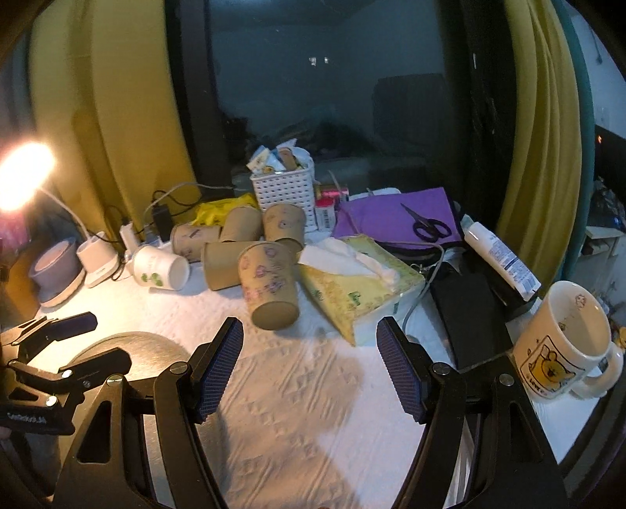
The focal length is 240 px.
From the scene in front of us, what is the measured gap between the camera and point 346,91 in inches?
20.14

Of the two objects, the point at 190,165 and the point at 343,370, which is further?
the point at 190,165

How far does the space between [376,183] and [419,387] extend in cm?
71.4

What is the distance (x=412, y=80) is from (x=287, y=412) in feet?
2.821

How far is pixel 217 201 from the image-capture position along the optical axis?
455mm

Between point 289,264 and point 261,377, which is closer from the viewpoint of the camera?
point 261,377

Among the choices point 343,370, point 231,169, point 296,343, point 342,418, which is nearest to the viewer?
point 342,418

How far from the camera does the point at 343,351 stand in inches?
8.93

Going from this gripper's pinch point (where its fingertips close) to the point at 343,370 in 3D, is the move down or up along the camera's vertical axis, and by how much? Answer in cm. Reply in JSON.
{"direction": "down", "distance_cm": 7.2}

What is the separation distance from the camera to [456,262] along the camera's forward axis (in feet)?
0.917

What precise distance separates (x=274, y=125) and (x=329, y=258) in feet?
1.309

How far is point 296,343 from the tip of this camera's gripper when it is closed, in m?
0.126

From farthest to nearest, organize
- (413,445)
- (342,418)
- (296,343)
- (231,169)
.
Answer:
(231,169), (296,343), (342,418), (413,445)

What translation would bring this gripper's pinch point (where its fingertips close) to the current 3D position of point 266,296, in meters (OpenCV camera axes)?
(-0.044, 0.003, 0.102)

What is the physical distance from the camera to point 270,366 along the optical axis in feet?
0.726

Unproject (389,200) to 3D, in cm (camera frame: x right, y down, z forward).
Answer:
(14.1, -10.0, 40.5)

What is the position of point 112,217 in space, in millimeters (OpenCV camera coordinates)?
(-438, -85, 397)

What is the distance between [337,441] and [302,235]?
270mm

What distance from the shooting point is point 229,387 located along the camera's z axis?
20.2 cm

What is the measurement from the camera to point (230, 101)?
415mm

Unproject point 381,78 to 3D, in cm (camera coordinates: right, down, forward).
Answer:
(20.3, -50.5, 52.4)

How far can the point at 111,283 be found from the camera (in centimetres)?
36.6

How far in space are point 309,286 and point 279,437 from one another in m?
0.165

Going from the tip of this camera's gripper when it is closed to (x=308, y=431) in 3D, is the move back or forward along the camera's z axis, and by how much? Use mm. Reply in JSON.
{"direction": "forward", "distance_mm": 33}

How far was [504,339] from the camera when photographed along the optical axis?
17.7 centimetres

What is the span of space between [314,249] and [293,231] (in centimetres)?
9.4

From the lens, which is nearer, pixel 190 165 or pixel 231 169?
pixel 190 165
